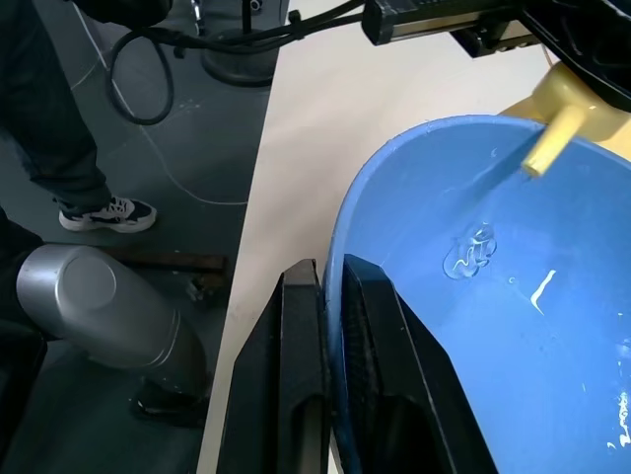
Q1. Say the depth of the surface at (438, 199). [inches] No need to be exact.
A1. 5 inches

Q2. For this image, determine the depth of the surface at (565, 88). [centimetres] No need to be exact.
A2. 13 centimetres

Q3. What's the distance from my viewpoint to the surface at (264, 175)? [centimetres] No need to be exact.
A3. 37 centimetres

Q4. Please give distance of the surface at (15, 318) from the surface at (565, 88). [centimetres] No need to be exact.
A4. 43 centimetres

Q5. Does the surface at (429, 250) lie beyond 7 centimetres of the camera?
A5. yes

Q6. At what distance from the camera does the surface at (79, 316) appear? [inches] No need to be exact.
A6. 14 inches

